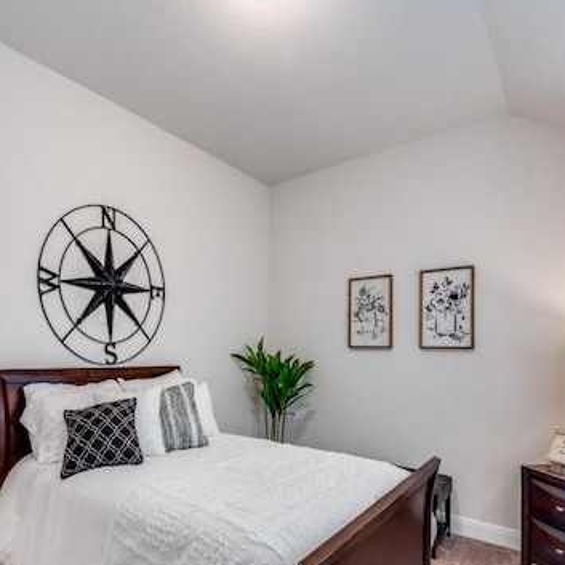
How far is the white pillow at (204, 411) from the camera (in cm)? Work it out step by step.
Endpoints: (197, 381), (211, 441)
True span ≈ 38.3 cm
Span in pixels = √((211 - 197)² + (441 - 381)²) = 62 px
Focal length ≈ 430 px
Depth = focal length · true span / span in pixels = 430 · 38.3 / 62 = 265.6 cm
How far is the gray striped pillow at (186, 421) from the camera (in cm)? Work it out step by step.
Endpoints: (171, 385), (187, 449)
True span ≈ 37.1 cm
Span in pixels = √((187 - 171)² + (449 - 385)²) = 66 px
Depth = focal length · true span / span in pixels = 430 · 37.1 / 66 = 241.7 cm
